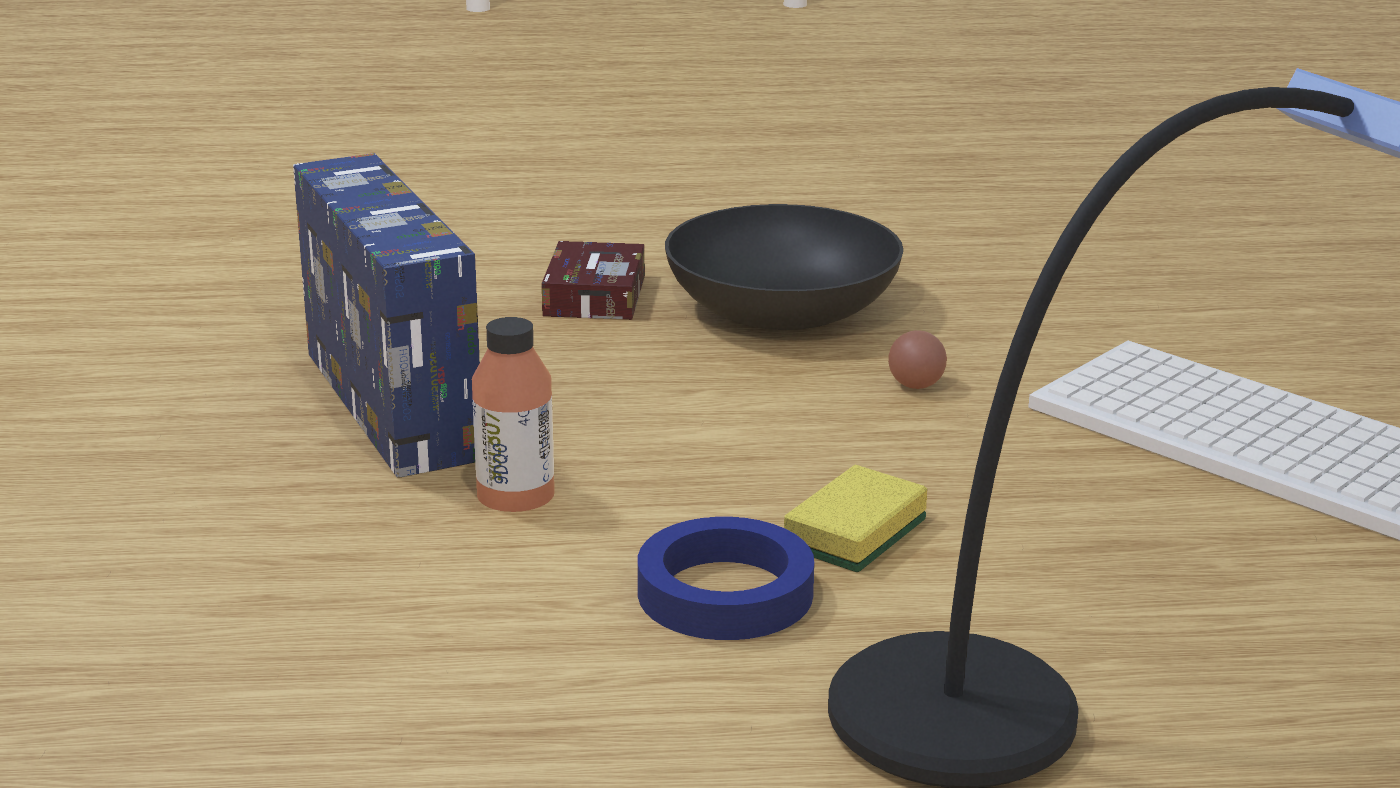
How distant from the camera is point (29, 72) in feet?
7.393

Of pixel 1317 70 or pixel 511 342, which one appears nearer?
pixel 511 342

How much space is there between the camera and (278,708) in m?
1.163

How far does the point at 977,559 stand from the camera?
3.648 feet

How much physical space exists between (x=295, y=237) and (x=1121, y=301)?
70.4 cm

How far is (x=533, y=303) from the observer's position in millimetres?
1686

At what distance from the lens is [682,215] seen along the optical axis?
1.869 metres

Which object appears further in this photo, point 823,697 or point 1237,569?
point 1237,569

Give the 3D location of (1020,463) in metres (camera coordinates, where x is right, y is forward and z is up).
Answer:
(0.220, 1.436, -0.048)

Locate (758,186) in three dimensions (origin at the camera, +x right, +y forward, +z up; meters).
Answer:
(0.054, 1.939, 0.192)

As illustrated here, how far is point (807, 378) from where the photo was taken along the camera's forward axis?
5.115ft

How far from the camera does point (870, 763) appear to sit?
1.115 meters

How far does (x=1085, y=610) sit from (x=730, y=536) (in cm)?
22.1

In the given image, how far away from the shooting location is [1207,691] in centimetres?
118.3

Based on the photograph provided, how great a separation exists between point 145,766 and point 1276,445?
77.2cm

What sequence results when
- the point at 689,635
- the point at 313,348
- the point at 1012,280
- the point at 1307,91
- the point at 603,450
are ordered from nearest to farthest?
the point at 1307,91
the point at 689,635
the point at 603,450
the point at 313,348
the point at 1012,280

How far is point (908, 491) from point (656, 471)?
0.181 meters
